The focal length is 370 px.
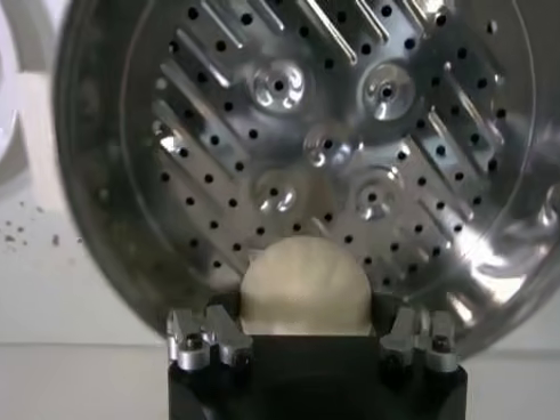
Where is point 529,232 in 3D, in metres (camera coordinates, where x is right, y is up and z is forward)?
(0.166, -0.015, 0.243)

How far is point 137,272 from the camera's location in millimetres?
240

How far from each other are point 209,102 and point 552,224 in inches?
9.21

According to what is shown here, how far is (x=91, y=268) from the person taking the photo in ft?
1.536

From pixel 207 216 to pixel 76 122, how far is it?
112 mm

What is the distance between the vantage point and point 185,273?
0.953 ft

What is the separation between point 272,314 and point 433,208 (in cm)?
14.9

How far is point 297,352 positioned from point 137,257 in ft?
0.479

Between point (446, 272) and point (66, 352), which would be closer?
point (446, 272)

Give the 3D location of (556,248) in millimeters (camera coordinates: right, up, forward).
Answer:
(163, -23, 216)

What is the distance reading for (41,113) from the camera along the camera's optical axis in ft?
1.314

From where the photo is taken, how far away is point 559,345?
50.4cm

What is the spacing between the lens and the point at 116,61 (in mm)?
232

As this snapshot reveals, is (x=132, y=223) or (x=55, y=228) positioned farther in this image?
(x=55, y=228)

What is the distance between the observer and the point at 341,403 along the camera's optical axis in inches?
4.87

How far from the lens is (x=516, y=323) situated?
0.735ft

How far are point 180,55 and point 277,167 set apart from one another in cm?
9.8

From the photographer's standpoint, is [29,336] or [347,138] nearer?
[347,138]

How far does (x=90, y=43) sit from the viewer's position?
197 mm

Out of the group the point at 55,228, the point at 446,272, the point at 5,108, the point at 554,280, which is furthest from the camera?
the point at 55,228

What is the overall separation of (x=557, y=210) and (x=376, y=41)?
0.154 m

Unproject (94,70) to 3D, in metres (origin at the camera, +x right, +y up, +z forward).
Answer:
(-0.105, 0.079, 0.211)

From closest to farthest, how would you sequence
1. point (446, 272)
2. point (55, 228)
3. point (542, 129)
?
point (542, 129), point (446, 272), point (55, 228)
